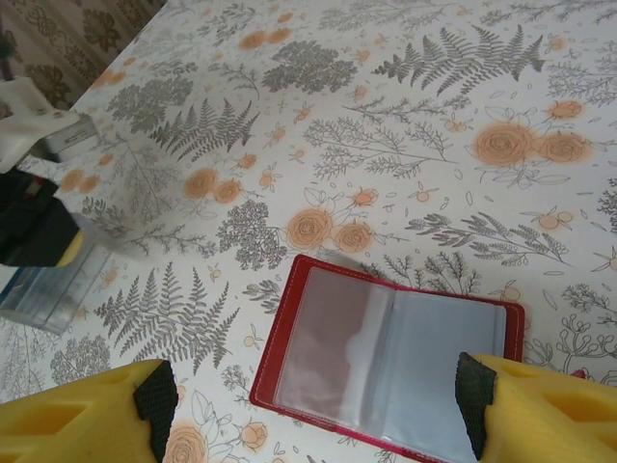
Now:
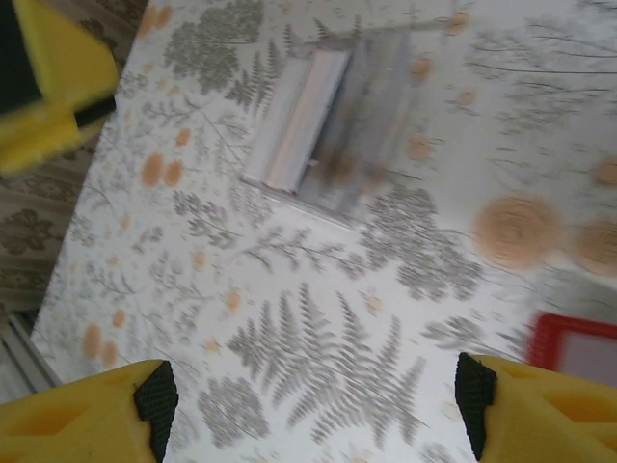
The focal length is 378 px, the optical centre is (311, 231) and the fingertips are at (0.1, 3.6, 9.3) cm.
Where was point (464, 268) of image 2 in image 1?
[277, 250]
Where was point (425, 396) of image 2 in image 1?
[234, 333]
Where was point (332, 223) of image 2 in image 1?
[202, 221]
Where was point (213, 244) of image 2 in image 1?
[107, 235]
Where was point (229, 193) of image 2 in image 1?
[132, 200]
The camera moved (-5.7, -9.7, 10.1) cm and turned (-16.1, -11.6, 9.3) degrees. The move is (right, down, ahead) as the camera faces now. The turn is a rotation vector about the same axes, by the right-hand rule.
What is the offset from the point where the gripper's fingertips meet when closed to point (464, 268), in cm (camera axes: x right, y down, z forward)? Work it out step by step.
Match in image 1: (277, 250)
Lens distortion: small
With the camera's turn undone = (277, 250) rotated by (16.1, 11.6, -9.3) degrees = (349, 141)
Parallax in y = 141 - 268 = -127 px
Pixels from centre = 141 - 231 = -90 px
Depth = (focal length × move down - pixels from centre × move ahead) / parallax = (378 × (-9.7) - (-90) × 10.1) / (-127) = (-3666.6 - (-909)) / (-127) = -2757.6 / (-127) = 21.7 cm
Right of the camera = (x - centre x) × depth / focal length = (464 - 311) × 21.7 / 378 = 8.8 cm
Down from the camera = (y - centre y) × depth / focal length = (268 - 231) × 21.7 / 378 = 2.1 cm
Offset = (right, down, depth) - fingertips = (8.8, 2.1, 21.7) - (0.1, 3.6, 9.3) = (8.7, -1.5, 12.4) cm
Between the fingers? no
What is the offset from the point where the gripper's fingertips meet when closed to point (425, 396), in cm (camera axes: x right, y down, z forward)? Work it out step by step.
Match in image 1: (234, 333)
Lens distortion: small
With the camera's turn undone = (234, 333) rotated by (16.1, 11.6, -9.3) degrees = (321, 228)
Parallax in y = 228 - 396 = -168 px
Pixels from centre = 228 - 231 = -3 px
Depth = (focal length × move down - pixels from centre × move ahead) / parallax = (378 × (-9.7) - (-3) × 10.1) / (-168) = (-3666.6 - (-30.3)) / (-168) = -3636.3 / (-168) = 21.6 cm
Right of the camera = (x - centre x) × depth / focal length = (425 - 311) × 21.6 / 378 = 6.5 cm
Down from the camera = (y - centre y) × depth / focal length = (396 - 231) × 21.6 / 378 = 9.4 cm
Offset = (right, down, depth) - fingertips = (6.5, 9.4, 21.6) - (0.1, 3.6, 9.3) = (6.4, 5.8, 12.3) cm
Between the fingers? no
